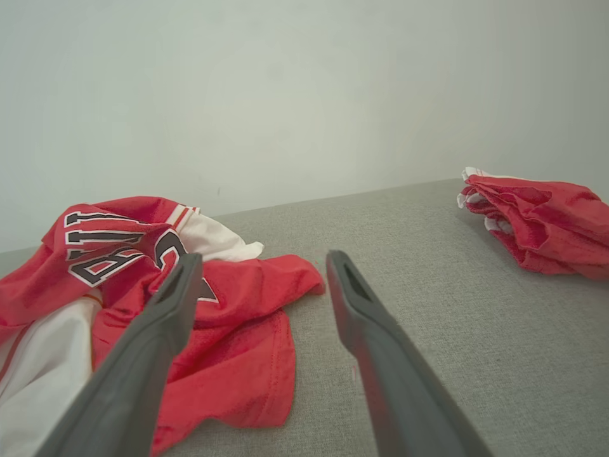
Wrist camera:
Depth of the spot at pixel <216, 146> minus depth of the spot at pixel <397, 283>?

339 mm

depth from camera for the spot at pixel <266, 124>

620 mm

I'm checking: the spot at pixel <463, 341> further than 400 mm from the camera? True or false?

false

Estimate the distance from the camera to the spot at pixel <255, 319>.

241 mm

Tell me whether the spot at pixel <292, 247> is closer to the camera than the spot at pixel <142, 430>. True or false?

false

